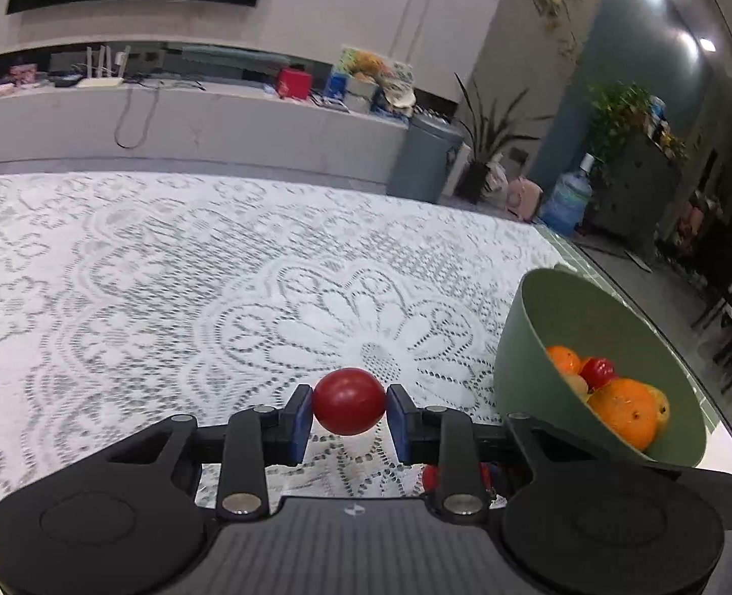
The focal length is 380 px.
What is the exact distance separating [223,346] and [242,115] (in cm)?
143.6

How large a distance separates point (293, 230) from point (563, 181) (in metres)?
2.433

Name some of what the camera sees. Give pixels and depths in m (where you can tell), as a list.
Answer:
- smooth red tomato [348,402]: 0.141 m
- lace tablecloth [150,280]

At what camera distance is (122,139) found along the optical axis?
3.961 feet

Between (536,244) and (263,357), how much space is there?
0.513 m

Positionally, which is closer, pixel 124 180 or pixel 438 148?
pixel 124 180

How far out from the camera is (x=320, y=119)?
4.898 feet

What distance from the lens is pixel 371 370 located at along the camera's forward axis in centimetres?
25.1

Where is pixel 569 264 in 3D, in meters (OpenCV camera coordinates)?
(0.352, -0.058, 0.583)

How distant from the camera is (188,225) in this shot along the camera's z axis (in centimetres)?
32.1

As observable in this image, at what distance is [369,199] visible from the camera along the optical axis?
492 mm

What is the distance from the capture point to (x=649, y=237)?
9.645 feet

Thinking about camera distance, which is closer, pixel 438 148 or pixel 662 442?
pixel 662 442

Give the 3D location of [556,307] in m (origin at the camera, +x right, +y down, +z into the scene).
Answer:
(0.169, 0.008, 0.305)

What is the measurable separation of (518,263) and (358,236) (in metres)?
0.237

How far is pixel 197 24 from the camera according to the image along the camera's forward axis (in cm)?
121.3

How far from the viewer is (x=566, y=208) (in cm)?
224.4

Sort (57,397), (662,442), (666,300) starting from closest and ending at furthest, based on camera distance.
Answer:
(57,397) < (662,442) < (666,300)
